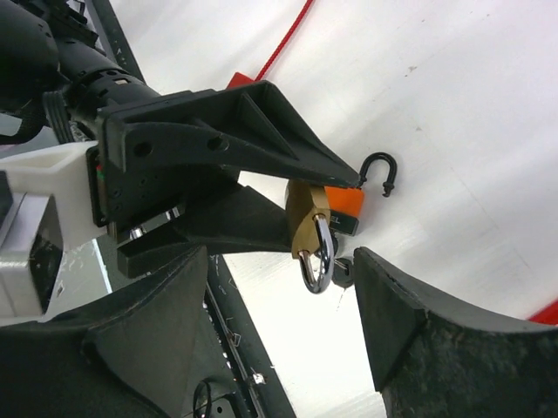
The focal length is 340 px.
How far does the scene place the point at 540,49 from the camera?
281 mm

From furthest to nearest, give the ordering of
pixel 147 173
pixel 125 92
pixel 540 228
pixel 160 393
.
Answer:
pixel 540 228, pixel 125 92, pixel 147 173, pixel 160 393

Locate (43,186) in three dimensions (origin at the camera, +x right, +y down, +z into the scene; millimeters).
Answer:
(-99, -11, 140)

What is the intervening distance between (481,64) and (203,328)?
37.3cm

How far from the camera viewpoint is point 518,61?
0.286m

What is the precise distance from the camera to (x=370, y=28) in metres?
0.345

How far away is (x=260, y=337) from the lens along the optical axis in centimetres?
34.4

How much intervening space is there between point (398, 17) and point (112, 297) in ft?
1.193

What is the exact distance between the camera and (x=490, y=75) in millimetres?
293

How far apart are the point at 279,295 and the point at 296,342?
4.7 cm

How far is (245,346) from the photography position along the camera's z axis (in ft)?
1.205

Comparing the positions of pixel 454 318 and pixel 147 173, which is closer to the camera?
pixel 454 318

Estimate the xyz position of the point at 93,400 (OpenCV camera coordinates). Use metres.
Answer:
(-0.036, 0.036, 0.065)

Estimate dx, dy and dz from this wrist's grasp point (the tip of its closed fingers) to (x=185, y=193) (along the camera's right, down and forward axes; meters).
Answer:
(-0.057, -0.030, 0.052)

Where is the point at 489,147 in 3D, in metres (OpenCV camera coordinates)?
(0.175, -0.055, 0.285)

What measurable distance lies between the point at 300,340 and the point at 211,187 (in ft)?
0.612

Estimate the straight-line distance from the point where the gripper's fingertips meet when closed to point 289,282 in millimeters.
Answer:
198

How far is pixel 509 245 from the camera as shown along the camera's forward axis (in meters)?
0.269

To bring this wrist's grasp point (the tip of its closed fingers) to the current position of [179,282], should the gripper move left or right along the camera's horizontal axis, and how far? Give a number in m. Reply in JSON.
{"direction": "left", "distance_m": 0.032}

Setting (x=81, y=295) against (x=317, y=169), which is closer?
(x=317, y=169)

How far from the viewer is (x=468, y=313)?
0.250ft

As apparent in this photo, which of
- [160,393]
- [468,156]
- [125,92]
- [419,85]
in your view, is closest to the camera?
[160,393]

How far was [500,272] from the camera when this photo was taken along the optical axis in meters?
0.269

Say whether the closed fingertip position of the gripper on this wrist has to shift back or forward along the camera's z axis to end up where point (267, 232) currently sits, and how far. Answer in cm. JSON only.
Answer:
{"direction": "forward", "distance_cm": 6.3}

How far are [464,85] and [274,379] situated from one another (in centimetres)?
33.4

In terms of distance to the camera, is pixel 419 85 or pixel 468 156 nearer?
pixel 468 156

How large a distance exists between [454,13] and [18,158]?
1.179 feet
